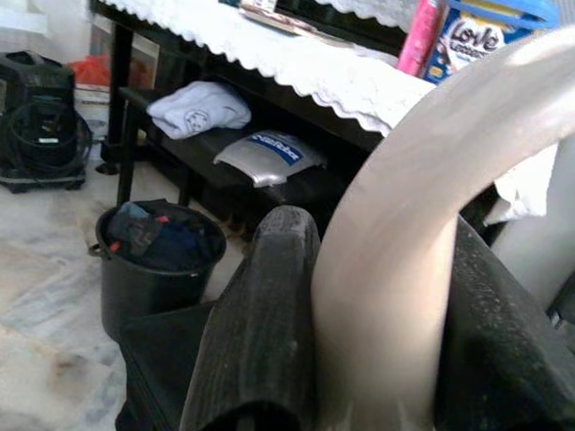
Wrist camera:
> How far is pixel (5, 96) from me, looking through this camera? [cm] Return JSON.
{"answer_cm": 120.6}
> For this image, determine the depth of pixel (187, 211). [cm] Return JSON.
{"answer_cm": 100.1}
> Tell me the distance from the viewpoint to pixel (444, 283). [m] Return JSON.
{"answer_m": 0.057}
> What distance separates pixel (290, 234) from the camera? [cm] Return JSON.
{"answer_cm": 7.3}
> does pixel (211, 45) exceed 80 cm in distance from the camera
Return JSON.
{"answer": true}
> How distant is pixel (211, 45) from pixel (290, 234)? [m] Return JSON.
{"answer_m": 1.022}
